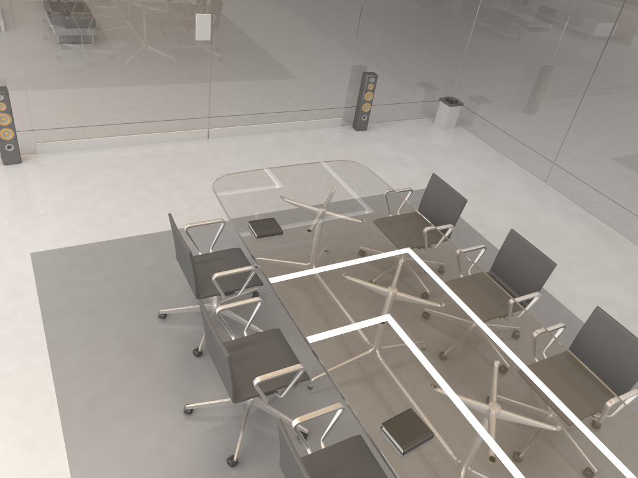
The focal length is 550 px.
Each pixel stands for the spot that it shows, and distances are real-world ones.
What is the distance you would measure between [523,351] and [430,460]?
97cm

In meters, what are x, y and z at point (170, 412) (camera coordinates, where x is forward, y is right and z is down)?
(3.23, -0.87, 1.01)

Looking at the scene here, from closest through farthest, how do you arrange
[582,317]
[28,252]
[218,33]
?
[28,252]
[582,317]
[218,33]

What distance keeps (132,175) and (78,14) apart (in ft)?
4.81

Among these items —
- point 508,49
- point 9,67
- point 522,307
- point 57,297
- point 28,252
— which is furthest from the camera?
point 508,49

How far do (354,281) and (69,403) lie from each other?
1797 mm

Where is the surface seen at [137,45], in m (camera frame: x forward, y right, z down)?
(5.19, -1.71, -1.82)

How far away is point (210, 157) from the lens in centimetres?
576

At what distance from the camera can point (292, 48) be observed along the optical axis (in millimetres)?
5959

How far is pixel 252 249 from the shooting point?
3413 millimetres

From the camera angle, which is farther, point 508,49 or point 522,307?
point 508,49

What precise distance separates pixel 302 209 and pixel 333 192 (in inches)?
14.5

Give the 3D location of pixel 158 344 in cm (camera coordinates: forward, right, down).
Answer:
(363, -105, 69)

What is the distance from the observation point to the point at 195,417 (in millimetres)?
3224

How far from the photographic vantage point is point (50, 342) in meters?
3.52

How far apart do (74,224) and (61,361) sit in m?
1.49

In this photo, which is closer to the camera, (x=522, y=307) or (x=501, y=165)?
(x=522, y=307)

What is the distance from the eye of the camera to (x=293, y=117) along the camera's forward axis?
6480mm

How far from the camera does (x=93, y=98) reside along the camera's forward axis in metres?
5.28

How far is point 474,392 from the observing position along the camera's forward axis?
2.74m

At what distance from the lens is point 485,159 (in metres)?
6.70

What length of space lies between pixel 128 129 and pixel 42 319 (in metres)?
2.56
